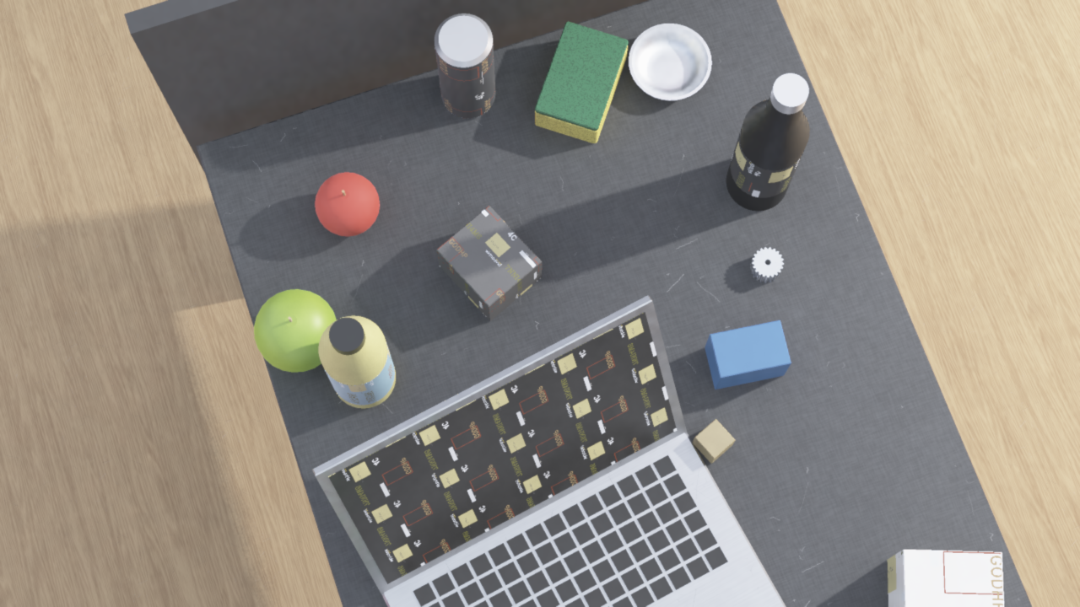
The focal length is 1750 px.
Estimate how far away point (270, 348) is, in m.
1.585
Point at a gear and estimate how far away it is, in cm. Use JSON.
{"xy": [766, 265], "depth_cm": 164.9}
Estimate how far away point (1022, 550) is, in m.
2.209
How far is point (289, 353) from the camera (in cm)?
158.2
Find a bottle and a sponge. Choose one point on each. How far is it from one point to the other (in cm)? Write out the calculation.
Bottle: at (357, 362), depth ≈ 150.5 cm
Sponge: at (580, 82), depth ≈ 167.5 cm
Offset across the image ≈ 32.8 cm
Depth offset = 167.5 − 150.5 = 17.0 cm
Distance = √(offset across the image² + depth offset²) = √(32.8² + 17.0²) = 36.9 cm
